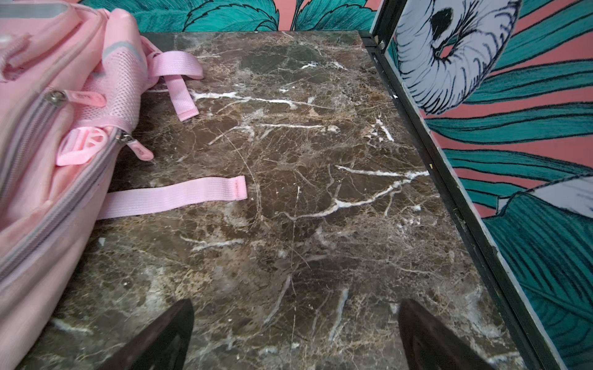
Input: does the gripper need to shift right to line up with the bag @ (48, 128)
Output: No
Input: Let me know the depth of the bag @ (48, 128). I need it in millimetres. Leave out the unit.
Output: 171
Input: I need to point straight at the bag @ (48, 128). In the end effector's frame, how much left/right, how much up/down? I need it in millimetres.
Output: left: 201 and up: 55
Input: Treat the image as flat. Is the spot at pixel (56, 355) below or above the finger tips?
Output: Below
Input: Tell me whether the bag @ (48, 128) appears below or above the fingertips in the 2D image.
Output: Above
